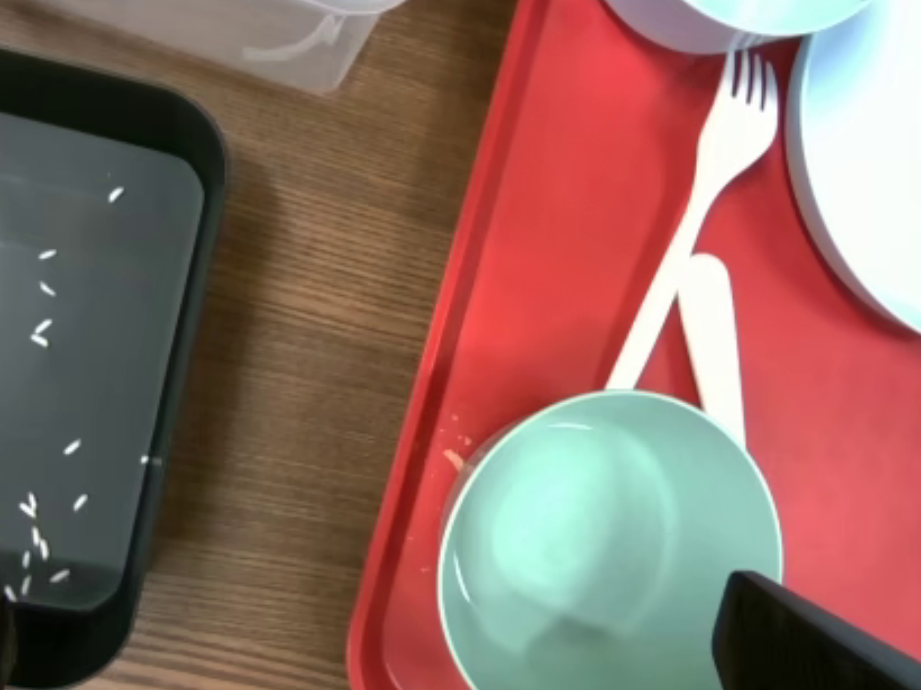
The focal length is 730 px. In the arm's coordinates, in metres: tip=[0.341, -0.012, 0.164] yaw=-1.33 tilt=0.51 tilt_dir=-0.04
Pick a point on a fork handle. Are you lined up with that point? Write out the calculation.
Fork handle: at (661, 295)
Going straight down, the gripper lands at: (293, 455)
Gap right in the image ≈ 0.142 m
Gap up in the image ≈ 0.062 m
Image right, in the arm's axes = (cos(yaw), sin(yaw)) = (cos(-1.33), sin(-1.33)) = (0.238, -0.971)
Image up, in the arm's axes = (-sin(yaw), cos(yaw)) = (0.971, 0.238)
Move = gap right × image right + gap up × image up = 0.142 × (0.238, -0.971) + 0.062 × (0.971, 0.238) = (0.094, -0.123) m
Target = tip + move = (0.341, -0.012) + (0.094, -0.123) = (0.435, -0.135) m
Distance to move = √(0.094² + (-0.123)²) = 0.155 m
Lined up (within 0.02 m)? 0.155 ≥ 0.02, so no
